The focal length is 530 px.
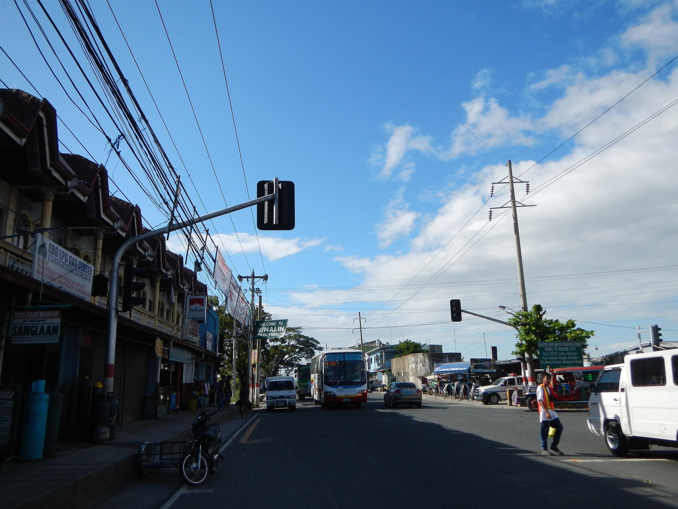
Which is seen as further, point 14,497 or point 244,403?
point 244,403

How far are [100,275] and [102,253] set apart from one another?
4568 mm

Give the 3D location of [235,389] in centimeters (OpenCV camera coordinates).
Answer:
(-906, 1175, 4619)

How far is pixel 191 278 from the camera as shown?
30766mm

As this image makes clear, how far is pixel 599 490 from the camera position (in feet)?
25.1

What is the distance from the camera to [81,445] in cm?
1180

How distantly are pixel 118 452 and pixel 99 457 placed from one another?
666mm

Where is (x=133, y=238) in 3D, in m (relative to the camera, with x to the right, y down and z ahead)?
(-4.72, -0.37, 12.10)

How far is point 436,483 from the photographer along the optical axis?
8.34 meters

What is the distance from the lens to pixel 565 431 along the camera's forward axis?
15.9 m

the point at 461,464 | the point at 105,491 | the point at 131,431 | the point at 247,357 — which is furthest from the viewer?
the point at 247,357

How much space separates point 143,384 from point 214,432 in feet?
46.5

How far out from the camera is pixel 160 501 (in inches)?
309

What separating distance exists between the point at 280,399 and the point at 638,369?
82.3 feet

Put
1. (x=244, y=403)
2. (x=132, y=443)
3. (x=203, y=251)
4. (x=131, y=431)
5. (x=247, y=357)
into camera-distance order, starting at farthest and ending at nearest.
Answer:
1. (x=247, y=357)
2. (x=244, y=403)
3. (x=203, y=251)
4. (x=131, y=431)
5. (x=132, y=443)

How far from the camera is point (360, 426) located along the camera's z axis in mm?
19000

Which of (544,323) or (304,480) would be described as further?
(544,323)

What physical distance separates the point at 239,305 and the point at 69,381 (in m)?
16.9

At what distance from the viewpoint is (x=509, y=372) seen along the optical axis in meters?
56.2

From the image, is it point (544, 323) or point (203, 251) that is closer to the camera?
point (203, 251)

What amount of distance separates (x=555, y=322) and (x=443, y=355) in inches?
1416

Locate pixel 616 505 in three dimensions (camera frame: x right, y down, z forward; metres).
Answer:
(3.57, 3.22, 6.79)

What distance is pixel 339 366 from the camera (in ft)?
104
